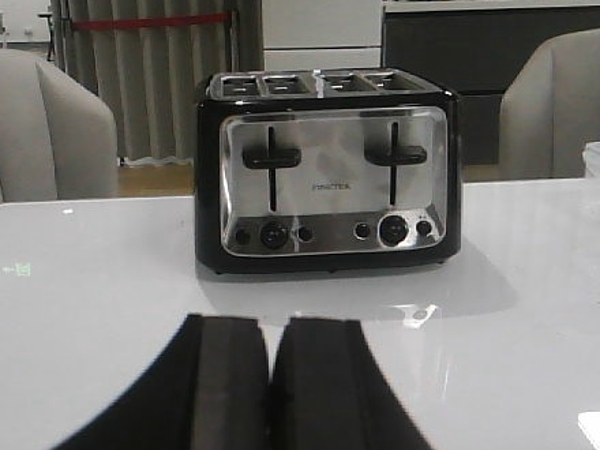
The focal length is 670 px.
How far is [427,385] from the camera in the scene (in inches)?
18.87

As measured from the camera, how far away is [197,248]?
2.157 ft

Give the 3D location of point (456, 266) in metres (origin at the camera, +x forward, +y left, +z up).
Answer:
(0.683, -0.157, -0.042)

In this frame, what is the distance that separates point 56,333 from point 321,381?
1.671 ft

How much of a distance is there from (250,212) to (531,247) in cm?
31.2

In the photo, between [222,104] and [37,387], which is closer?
[37,387]

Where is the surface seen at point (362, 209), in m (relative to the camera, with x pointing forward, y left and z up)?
(0.645, -0.060, 0.015)

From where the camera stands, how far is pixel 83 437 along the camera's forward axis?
3.05 inches

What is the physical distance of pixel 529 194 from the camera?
908mm

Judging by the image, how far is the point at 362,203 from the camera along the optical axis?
64.3 cm

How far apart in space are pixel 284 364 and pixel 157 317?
50.2 centimetres

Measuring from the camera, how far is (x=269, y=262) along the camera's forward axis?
0.643 metres

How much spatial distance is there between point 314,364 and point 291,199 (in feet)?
1.759

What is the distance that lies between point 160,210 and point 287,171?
11.71 inches

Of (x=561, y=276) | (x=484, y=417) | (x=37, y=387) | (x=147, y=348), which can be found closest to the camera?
(x=484, y=417)

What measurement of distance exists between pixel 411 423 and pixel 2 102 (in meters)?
1.536

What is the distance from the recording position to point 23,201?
4.887 ft

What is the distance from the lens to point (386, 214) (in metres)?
0.647

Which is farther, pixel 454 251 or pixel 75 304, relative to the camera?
pixel 454 251

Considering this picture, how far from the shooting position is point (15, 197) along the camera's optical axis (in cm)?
147.3

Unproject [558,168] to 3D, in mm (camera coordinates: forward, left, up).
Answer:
(1754, -663, 146)

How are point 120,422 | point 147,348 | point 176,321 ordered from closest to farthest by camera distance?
1. point 120,422
2. point 147,348
3. point 176,321

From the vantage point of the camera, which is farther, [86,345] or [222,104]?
[222,104]
